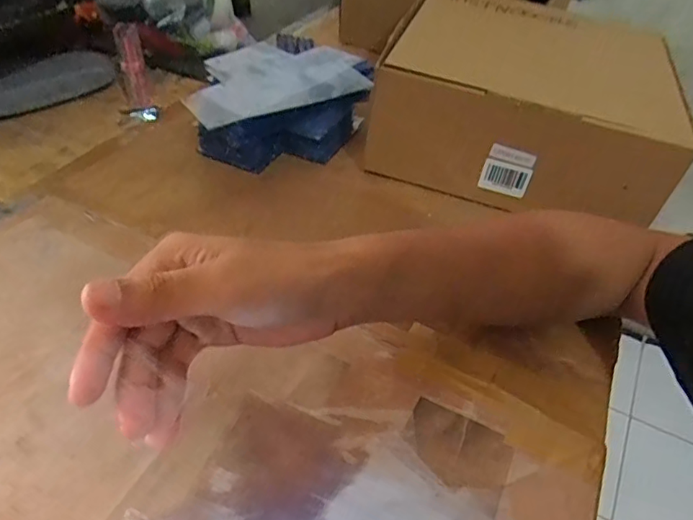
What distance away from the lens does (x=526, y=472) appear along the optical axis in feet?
0.998

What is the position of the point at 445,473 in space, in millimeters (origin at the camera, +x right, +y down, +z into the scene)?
(55, 119, 298)

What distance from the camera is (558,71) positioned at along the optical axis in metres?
0.705

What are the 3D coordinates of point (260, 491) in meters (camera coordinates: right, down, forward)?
(-0.046, 0.123, 0.283)

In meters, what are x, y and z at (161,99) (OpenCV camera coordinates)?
(-0.219, -0.190, 0.632)

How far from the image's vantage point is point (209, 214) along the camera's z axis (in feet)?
1.525

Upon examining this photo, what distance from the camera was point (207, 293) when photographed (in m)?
0.227

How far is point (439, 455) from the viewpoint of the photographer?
0.306 m

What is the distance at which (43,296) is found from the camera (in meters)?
0.376

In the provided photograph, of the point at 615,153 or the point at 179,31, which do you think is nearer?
the point at 615,153

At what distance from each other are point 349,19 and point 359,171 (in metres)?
0.336

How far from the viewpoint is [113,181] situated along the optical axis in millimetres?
501

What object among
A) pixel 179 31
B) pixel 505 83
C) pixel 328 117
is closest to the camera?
pixel 328 117

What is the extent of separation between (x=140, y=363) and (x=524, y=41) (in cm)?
58.8

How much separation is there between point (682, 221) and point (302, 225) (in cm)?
134.9

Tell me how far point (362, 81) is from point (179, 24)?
0.970 feet

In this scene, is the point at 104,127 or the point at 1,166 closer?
the point at 1,166

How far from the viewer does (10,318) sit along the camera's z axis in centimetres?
36.1

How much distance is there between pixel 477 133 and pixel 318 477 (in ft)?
1.018

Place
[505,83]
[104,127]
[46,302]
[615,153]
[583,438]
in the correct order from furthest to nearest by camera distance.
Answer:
1. [505,83]
2. [104,127]
3. [615,153]
4. [46,302]
5. [583,438]

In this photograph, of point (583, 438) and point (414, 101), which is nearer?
point (583, 438)

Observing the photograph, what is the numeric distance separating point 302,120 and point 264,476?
323 mm

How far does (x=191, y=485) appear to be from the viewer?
28.6 cm
